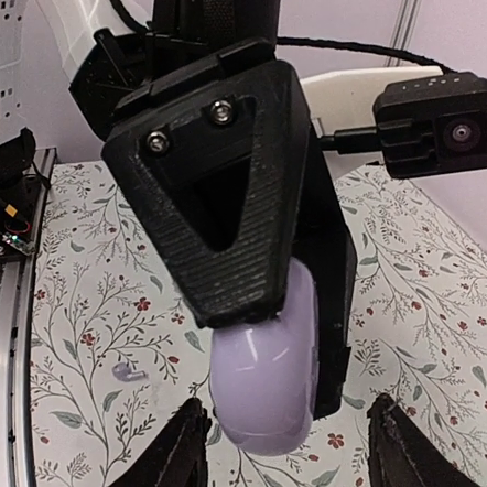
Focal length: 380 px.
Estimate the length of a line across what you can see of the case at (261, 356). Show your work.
True size ~ 2.1 cm
Endpoints: (210, 356), (317, 356)
Apparent size = 317 - 210 = 107 px
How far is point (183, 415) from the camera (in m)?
0.080
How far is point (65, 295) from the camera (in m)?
0.382
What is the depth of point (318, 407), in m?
0.101
